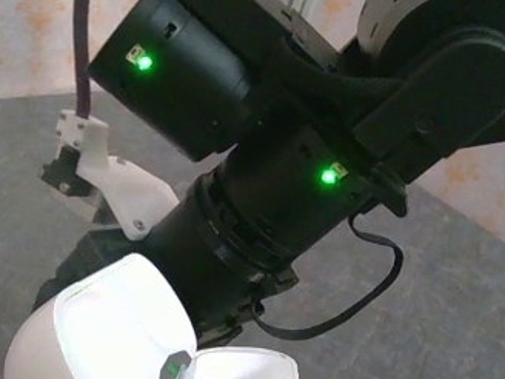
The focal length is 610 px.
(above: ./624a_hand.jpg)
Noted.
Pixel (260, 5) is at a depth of 8.9 inches.
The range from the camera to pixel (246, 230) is 10.2 inches.
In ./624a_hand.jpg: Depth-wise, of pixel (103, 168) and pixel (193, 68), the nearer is pixel (193, 68).
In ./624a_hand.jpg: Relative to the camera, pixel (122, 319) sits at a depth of 3.2 inches.
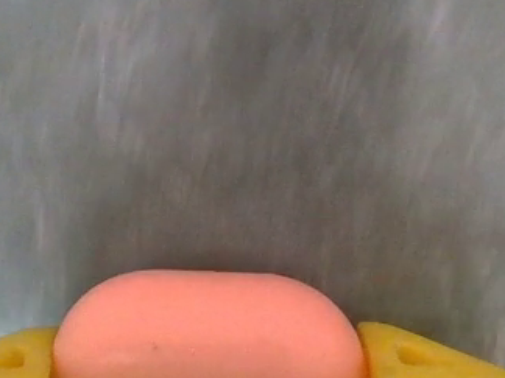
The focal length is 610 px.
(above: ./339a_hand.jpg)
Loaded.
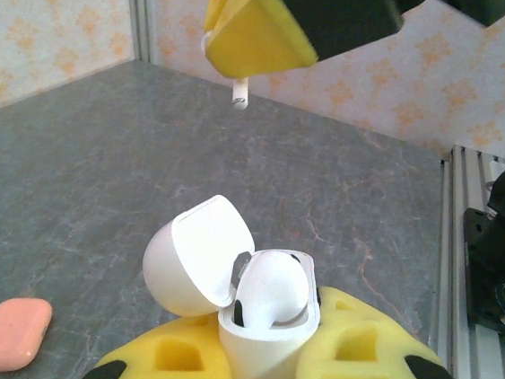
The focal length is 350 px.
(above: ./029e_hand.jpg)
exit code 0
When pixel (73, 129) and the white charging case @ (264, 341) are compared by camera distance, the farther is pixel (73, 129).
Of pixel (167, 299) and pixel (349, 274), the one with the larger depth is pixel (349, 274).
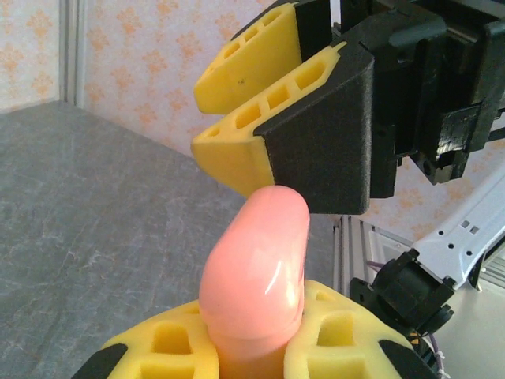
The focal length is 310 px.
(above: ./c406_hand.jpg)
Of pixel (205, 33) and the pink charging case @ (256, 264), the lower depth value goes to the pink charging case @ (256, 264).
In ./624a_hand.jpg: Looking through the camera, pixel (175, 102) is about 9.2 inches away.
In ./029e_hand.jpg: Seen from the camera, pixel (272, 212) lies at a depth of 18.1 inches.
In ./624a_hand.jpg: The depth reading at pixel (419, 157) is 8.8 inches.
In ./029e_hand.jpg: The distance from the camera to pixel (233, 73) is 5.3 inches.
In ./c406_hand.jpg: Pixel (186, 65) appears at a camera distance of 26.5 inches.
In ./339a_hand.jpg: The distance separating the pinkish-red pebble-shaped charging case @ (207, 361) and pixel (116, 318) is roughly 0.5 inches.
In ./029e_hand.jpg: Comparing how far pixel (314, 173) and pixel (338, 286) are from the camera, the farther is pixel (314, 173).
